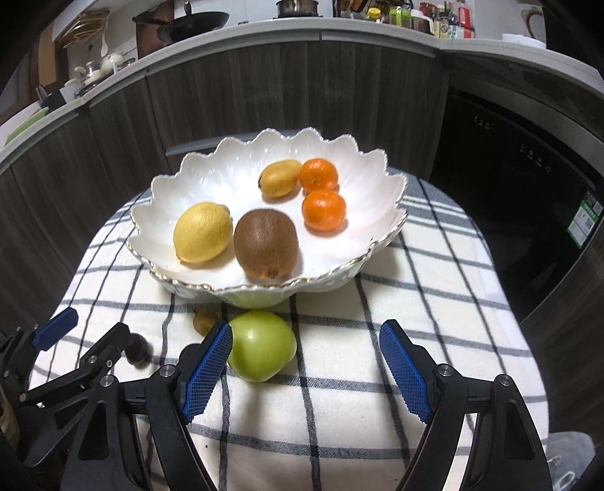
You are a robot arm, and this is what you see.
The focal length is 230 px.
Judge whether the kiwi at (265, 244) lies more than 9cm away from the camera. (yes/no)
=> yes
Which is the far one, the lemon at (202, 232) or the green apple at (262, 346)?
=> the lemon
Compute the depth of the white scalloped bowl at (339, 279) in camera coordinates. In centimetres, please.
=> ~14.4cm
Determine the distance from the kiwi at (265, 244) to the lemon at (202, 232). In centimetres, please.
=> ~6.1cm
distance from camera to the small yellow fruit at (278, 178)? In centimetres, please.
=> ~26.5cm
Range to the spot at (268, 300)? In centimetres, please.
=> ~14.0cm
